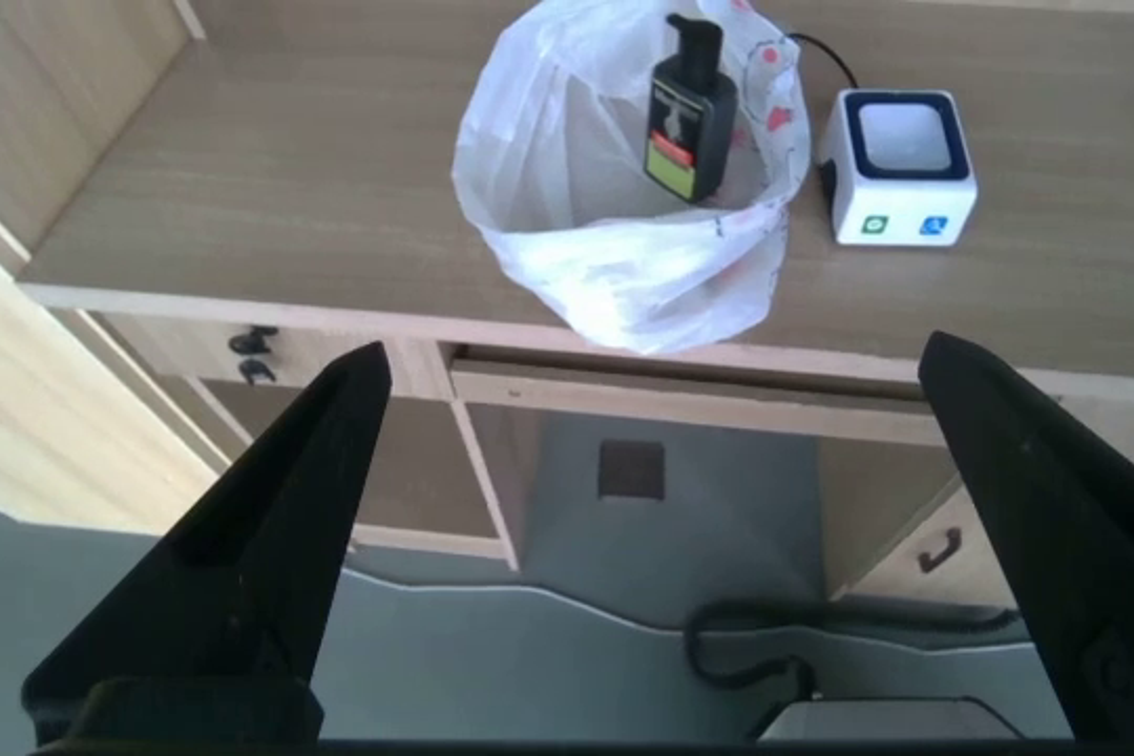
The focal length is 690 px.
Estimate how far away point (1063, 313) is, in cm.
49.4
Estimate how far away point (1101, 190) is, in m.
0.563
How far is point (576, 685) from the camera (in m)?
1.011
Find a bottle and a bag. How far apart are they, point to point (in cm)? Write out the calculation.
Bottle: at (694, 97), depth ~ 47.5 cm
Bag: at (652, 269), depth ~ 43.8 cm
Offset across the image ~ 13.0 cm
Depth offset = 47.5 - 43.8 = 3.7 cm
Distance = sqrt(offset across the image**2 + depth offset**2) = sqrt(13.0**2 + 3.7**2) = 13.5 cm
